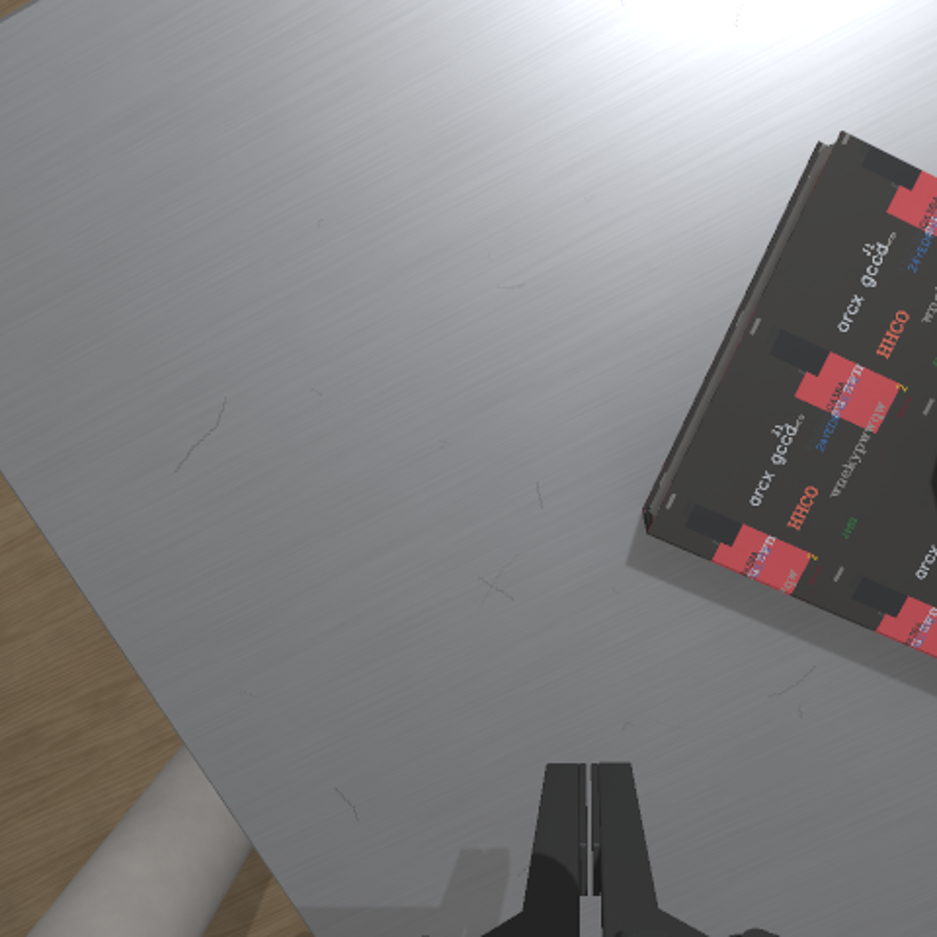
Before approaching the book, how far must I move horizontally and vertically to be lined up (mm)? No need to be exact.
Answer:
right: 93, up: 24
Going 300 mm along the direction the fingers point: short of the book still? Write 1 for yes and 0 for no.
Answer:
0
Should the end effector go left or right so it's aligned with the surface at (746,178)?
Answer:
right
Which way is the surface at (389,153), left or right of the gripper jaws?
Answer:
left
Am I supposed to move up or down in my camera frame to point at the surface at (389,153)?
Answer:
up
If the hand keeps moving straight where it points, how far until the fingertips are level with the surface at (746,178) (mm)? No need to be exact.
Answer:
159
